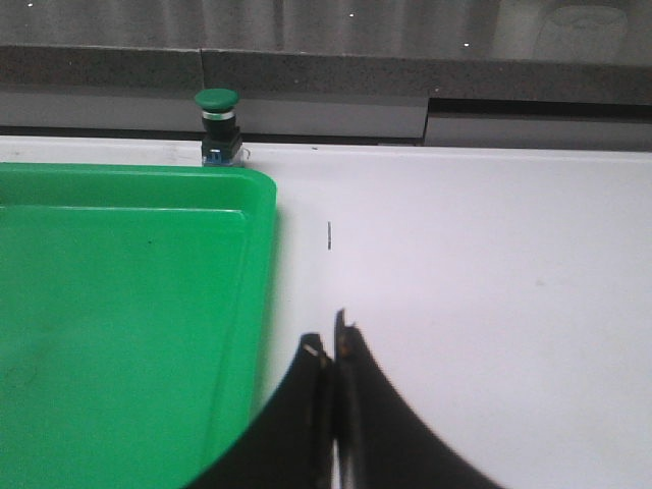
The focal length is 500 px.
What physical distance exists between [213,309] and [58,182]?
18.6 centimetres

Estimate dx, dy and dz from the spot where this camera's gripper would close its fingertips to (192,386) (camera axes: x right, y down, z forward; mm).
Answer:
(-73, 51, 155)

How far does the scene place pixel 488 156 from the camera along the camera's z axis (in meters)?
0.52

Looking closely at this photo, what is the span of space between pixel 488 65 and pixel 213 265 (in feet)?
1.04

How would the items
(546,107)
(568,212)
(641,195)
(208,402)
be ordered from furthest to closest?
(546,107), (641,195), (568,212), (208,402)

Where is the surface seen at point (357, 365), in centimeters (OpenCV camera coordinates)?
(0.6, 2.5, 9.4)

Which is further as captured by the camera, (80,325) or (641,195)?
(641,195)

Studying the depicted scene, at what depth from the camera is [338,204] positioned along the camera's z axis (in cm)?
43.5

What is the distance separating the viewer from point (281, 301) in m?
0.33

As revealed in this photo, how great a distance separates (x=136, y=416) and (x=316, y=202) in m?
0.23

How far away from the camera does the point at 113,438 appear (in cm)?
24.6

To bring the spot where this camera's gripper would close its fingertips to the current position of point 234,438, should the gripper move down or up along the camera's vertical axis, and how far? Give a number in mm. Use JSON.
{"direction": "down", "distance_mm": 59}

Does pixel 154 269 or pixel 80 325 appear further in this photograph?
pixel 154 269

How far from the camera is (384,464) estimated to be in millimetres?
65

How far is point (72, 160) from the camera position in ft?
1.59

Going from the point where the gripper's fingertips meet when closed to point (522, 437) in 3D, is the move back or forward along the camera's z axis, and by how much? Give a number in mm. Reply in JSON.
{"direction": "forward", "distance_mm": 139}

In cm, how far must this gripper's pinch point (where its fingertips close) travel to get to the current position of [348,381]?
2.8

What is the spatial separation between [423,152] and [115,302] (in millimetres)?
335

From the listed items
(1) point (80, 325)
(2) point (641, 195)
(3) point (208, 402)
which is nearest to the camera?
(3) point (208, 402)

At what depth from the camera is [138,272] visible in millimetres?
347

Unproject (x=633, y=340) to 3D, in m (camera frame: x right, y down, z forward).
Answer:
(0.192, 0.067, 0.312)

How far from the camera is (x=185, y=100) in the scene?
50.7 centimetres

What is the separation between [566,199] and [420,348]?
9.46 inches

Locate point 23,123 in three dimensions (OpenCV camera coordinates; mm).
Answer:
(-312, -114, 528)

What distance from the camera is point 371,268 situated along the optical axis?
365mm

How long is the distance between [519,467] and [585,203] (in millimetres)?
283

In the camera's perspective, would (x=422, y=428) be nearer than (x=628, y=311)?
Yes
